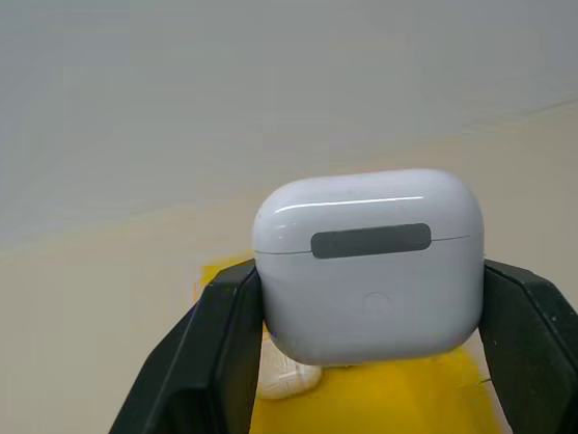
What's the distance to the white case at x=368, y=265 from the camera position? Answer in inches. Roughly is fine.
3 inches.
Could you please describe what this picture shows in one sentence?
A gripper with two black fingers is holding a closed, glossy white earbud case above a yellow object and a small white item on a pale surface.
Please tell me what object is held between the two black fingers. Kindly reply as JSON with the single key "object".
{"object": "white earbud case"}
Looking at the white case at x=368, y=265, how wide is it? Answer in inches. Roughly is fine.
2 inches.
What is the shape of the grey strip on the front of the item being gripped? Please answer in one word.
Rectangular
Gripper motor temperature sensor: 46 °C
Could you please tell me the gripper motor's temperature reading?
46 °C
